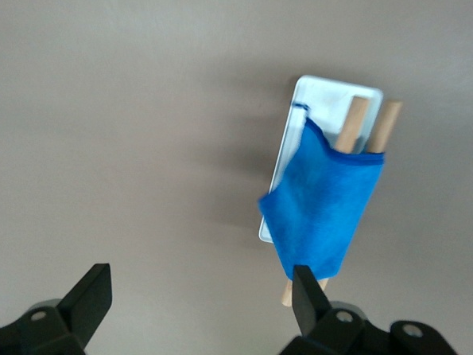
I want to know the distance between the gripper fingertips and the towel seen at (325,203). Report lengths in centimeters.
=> Approx. 18.5 cm.
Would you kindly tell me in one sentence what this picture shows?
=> It shows a small pile of blue fabric, wooden sticks and a pale tray-like object on a grey surface, with black gripper fingers in the foreground.
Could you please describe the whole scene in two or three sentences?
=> A bright blue piece of fabric lies over two light wooden sticks and a pale, shallow, rounded rectangular object that looks like a tray or lid. They rest on a plain grey surface. Two black gripper fingers reach in from the bottom edge of the photo.
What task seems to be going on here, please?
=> Possibly picking up piled objects
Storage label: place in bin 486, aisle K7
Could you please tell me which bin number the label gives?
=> Bin 486
